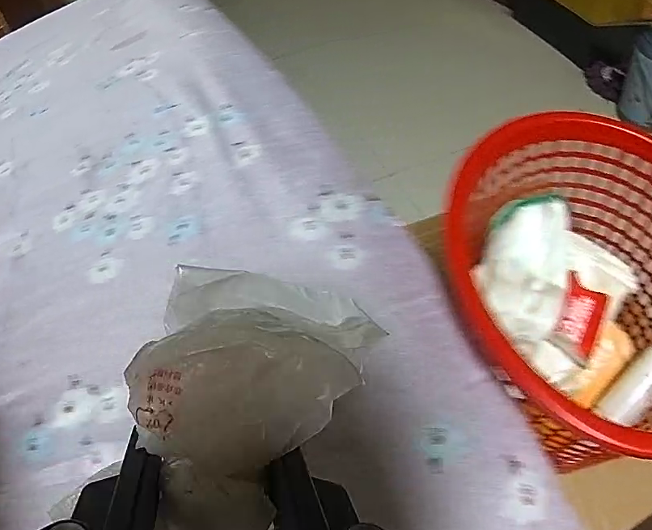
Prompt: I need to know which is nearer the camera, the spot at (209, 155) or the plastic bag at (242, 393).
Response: plastic bag at (242, 393)

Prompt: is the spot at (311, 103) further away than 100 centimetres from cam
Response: Yes.

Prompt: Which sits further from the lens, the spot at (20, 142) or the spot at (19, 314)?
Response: spot at (20, 142)

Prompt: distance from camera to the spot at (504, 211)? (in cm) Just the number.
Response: 29.6

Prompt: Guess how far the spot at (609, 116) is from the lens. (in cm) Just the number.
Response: 150.2

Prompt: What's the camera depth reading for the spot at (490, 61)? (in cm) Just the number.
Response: 172.0

